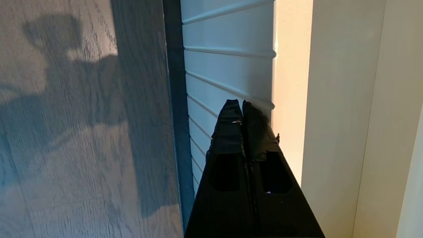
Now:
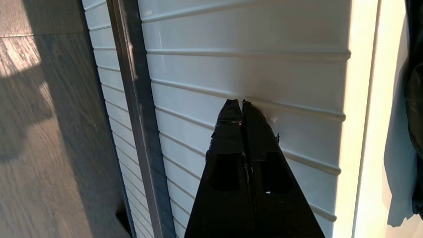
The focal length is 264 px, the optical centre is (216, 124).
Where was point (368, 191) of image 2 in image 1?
out of view
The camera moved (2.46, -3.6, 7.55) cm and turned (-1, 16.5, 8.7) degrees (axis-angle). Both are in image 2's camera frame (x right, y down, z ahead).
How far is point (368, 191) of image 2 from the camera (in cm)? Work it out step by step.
Match in image 1: out of view, so can't triangulate
Depth by eye ≈ 13.0 cm
